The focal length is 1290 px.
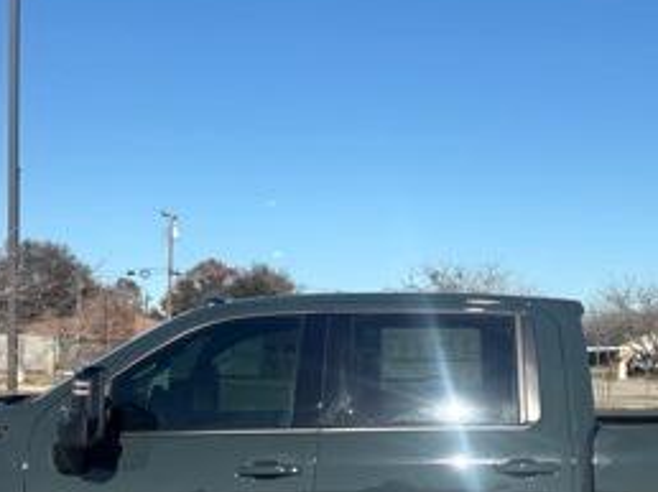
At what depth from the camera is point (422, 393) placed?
4.94m

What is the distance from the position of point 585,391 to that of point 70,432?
76.7 inches

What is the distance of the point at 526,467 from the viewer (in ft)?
15.6

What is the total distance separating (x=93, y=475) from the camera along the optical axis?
481 centimetres

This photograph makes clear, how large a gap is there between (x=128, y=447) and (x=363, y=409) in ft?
2.96

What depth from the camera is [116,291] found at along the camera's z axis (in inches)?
2535

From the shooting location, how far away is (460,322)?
5.06 meters

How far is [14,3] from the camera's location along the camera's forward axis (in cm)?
1535

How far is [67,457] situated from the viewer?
478cm

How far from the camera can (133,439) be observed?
4.88 m

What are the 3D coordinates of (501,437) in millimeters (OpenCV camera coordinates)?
(651, 724, 4805)

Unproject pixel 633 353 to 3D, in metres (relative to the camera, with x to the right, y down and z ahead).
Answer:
(12.62, 4.44, 52.63)

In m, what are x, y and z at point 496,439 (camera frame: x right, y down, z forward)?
(0.63, 0.73, 4.79)

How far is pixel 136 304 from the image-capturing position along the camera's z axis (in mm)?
73024
